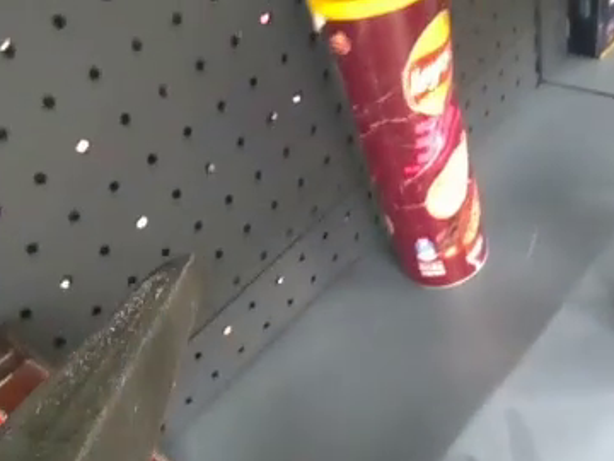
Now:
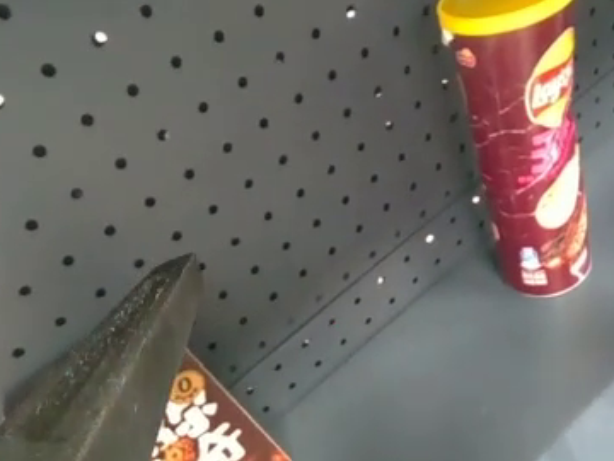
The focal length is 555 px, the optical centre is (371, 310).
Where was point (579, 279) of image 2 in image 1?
[476, 267]
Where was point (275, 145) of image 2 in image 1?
[142, 143]
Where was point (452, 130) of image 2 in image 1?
[339, 122]
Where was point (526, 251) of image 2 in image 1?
[421, 243]
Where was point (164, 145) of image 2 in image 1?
[6, 147]
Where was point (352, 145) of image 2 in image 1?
[230, 141]
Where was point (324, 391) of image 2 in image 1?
[224, 403]
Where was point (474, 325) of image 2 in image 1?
[376, 321]
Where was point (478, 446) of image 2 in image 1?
[385, 446]
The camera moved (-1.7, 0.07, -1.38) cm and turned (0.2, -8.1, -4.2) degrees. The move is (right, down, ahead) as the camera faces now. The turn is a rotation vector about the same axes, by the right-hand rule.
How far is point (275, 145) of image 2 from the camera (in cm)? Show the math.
In image 1: (142, 143)
Lens distortion: small
With the camera's turn undone = (142, 143) rotated by (-0.2, 8.1, 4.2) degrees = (241, 140)
Parallax in x = 241 - 275 = -34 px
Pixels from centre = 241 - 371 = -130 px
Depth = (focal length * move right - pixels from centre * move ahead) / parallax = (555 * (-1.7) - (-130) * (-1.38)) / (-34) = (-943.5 - 179.4) / (-34) = -1122.9 / (-34) = 33.0 cm
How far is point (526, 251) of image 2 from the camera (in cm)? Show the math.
In image 1: (421, 243)
Lens distortion: small
With the camera's turn undone = (421, 243) rotated by (-0.2, 8.1, 4.2) degrees = (506, 250)
Parallax in x = 506 - 526 = -20 px
Pixels from centre = 506 - 371 = 135 px
Depth = (focal length * move right - pixels from centre * move ahead) / parallax = (555 * (-1.7) - 135 * (-1.38)) / (-20) = (-943.5 - (-186.3)) / (-20) = -757.2 / (-20) = 37.9 cm
